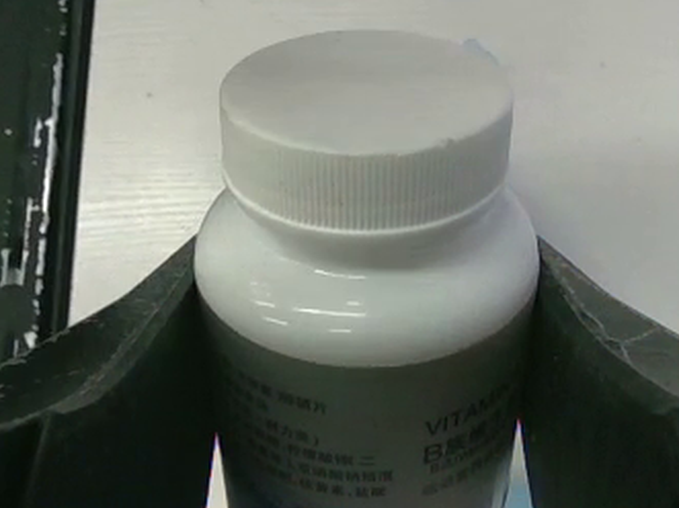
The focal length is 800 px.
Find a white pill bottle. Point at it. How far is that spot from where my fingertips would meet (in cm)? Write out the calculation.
Where the fingertips would meet: at (371, 246), depth ≈ 14.9 cm
White pill bottle: at (364, 318), depth ≈ 9.4 cm
Ahead = object depth − fingertip depth = 9.4 − 14.9 = -5.5 cm
Right of the fingertips ≈ 0.0 cm
Down from the fingertips ≈ 0.2 cm
Total distance = √(ahead² + right² + down²) = √((-5.5)² + 0.0² + 0.2²) = 5.5 cm
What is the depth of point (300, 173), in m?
0.089
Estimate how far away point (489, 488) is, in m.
0.116
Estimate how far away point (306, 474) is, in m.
0.105
